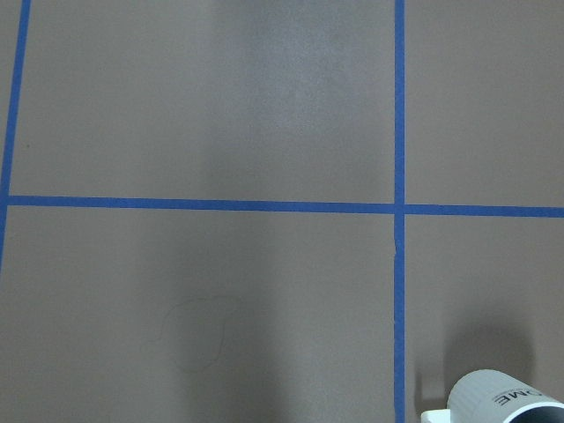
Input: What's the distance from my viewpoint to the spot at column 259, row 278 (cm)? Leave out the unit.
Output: 39.8
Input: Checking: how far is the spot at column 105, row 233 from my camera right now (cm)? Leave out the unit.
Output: 40.8
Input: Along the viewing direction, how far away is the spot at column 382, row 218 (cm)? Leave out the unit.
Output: 40.0
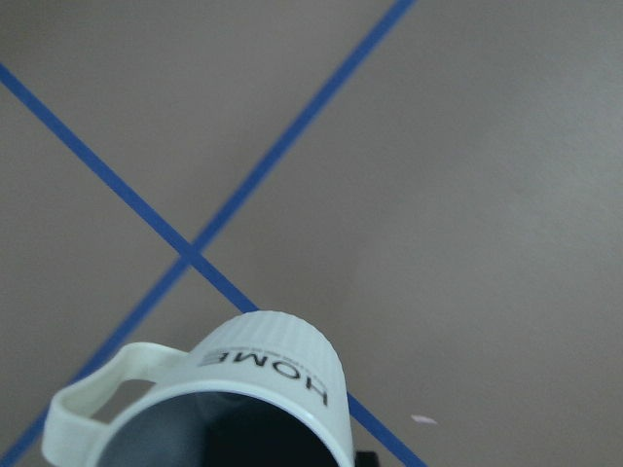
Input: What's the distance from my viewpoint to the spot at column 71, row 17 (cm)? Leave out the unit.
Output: 32.8
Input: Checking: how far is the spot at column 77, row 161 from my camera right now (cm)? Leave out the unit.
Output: 32.3
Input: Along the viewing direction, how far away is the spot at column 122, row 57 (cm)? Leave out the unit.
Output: 32.3
